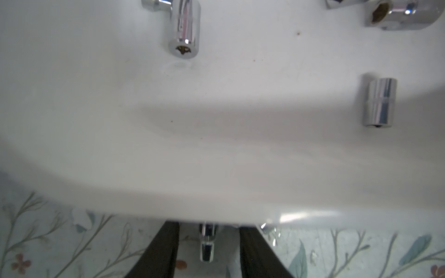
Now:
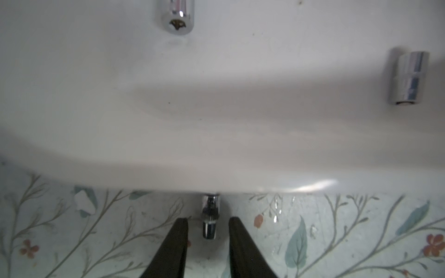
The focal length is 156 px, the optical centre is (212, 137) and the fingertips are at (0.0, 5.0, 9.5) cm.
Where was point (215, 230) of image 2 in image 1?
[212, 251]
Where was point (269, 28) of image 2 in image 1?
[269, 56]
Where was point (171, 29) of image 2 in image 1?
[177, 54]
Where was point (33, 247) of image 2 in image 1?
[25, 262]
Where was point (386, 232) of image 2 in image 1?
[389, 262]
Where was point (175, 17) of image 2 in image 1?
[181, 43]
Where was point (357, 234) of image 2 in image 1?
[359, 263]
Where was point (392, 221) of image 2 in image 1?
[395, 250]
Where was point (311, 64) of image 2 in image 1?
[308, 90]
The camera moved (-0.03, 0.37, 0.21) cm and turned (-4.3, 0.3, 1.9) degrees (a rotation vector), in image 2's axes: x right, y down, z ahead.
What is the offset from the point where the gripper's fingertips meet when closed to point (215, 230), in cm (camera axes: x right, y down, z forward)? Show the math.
In image 1: (212, 251)
Lens distortion: small
With the camera's turn undone = (212, 251) rotated by (4.3, -0.3, -1.9) degrees = (215, 234)
Disparity in y = 234 − 230 = 4 px, too small to triangulate
Depth by eye ≈ 9.4 cm
Right of the camera ≈ 0.2 cm
Down from the camera ≈ 5.3 cm
Offset = (right, down, depth) − fingertips = (0.2, 5.3, 9.4) − (0.0, 5.0, 9.5) = (0.2, 0.3, -0.1) cm
Is that point where the fingertips would close? yes
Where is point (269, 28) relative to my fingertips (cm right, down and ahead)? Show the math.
In image 1: (269, 56)
Lens distortion: small, but non-square pixels can throw off triangulation
Depth by eye ≈ 8.7 cm
Right of the camera ≈ 3.2 cm
Down from the camera ≈ -5.7 cm
Offset = (right, down, depth) − fingertips = (3.2, -5.7, 8.7) − (0.0, 5.0, 9.5) = (3.2, -10.7, -0.8) cm
Is that point where the fingertips would close? no
